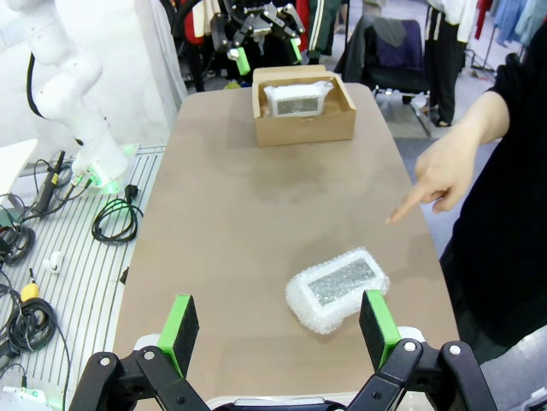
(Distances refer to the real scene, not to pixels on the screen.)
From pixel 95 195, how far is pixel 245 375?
0.747m

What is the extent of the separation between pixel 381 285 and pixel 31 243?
966 mm

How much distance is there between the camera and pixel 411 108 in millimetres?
2385

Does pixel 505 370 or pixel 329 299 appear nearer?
pixel 329 299

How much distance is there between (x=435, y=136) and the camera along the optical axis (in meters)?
2.135

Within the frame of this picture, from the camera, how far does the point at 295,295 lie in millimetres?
452

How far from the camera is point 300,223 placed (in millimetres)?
606

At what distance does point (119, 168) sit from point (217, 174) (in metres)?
0.418

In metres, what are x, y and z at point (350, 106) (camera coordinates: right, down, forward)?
(0.182, -0.249, 0.696)

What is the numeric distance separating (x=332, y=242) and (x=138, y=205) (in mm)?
566

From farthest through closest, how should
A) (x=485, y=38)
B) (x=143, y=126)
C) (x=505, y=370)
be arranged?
(x=485, y=38) > (x=143, y=126) > (x=505, y=370)

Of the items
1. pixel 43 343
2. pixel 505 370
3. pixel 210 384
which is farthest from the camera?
pixel 505 370

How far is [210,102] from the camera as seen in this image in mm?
920

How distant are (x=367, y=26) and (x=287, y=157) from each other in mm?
1768

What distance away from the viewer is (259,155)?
742 mm

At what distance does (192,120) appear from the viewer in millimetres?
861

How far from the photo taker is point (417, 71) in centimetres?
202.6

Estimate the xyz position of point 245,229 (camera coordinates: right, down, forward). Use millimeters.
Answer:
(-55, 35, 605)

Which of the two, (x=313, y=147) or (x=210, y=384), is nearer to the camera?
(x=210, y=384)

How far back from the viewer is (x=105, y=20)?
136.6 cm

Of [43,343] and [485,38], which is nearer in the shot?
[43,343]

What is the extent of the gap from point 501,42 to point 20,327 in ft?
17.375

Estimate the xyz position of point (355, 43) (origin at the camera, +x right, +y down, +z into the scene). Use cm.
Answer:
(57.7, -119.7, 194.4)
